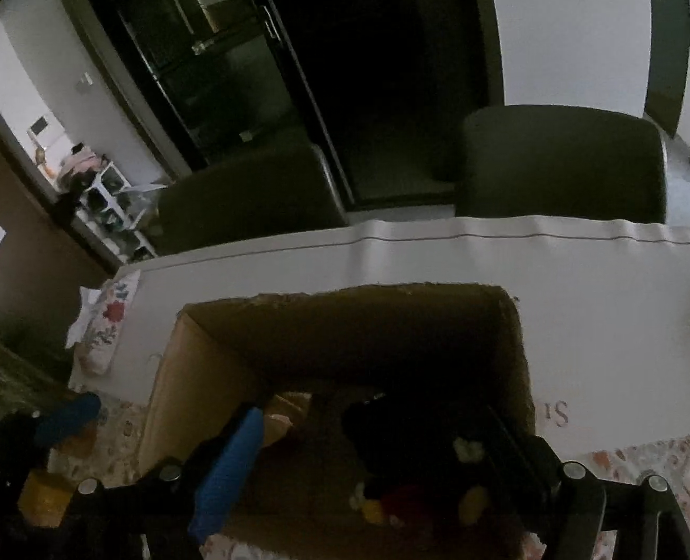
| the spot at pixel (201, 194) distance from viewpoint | 20.4 inches |
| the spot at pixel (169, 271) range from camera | 22.3 inches |
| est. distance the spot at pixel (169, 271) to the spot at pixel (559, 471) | 25.4 inches |
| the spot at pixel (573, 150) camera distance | 13.9 inches |
